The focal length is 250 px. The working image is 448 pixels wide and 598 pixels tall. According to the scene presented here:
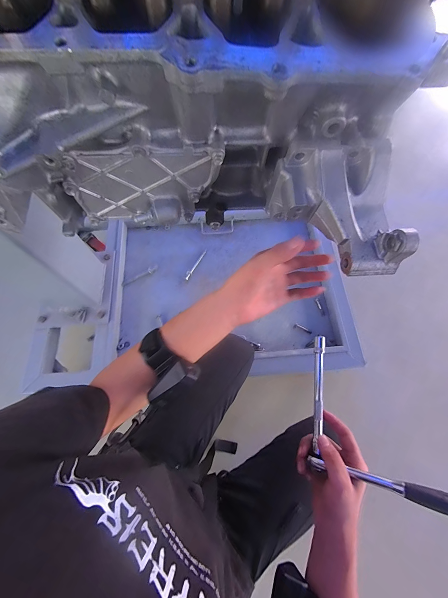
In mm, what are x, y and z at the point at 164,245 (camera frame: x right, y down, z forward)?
(-206, -186, 877)

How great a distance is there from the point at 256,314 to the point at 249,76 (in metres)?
0.239

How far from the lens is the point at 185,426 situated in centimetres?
49.8

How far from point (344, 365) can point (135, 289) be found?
0.672 m

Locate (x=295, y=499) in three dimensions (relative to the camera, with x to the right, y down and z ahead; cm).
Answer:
(13.0, 36.5, 46.2)

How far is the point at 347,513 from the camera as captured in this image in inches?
12.11

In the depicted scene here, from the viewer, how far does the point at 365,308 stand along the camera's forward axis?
3.118 ft

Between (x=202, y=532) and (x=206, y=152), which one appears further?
(x=202, y=532)

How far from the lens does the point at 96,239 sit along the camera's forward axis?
3.180ft

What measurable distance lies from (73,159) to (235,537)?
61.8cm

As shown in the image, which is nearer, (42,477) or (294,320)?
(42,477)

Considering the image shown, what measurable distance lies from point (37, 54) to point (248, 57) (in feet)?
0.475

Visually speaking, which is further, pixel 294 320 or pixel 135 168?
pixel 294 320

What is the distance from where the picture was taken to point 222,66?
0.567 ft

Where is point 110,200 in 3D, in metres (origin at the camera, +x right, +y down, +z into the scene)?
(-0.147, -0.127, 0.327)

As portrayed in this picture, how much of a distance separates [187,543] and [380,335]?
2.888 ft

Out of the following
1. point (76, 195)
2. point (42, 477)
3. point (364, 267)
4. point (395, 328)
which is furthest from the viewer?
point (395, 328)

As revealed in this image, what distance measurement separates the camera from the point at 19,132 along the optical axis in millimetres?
220

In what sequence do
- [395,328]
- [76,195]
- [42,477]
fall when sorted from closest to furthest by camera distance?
[42,477] < [76,195] < [395,328]

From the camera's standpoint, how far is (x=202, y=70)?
6.74 inches

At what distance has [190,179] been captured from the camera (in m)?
0.303

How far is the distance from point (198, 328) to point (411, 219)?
1188 millimetres

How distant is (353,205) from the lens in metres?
0.272
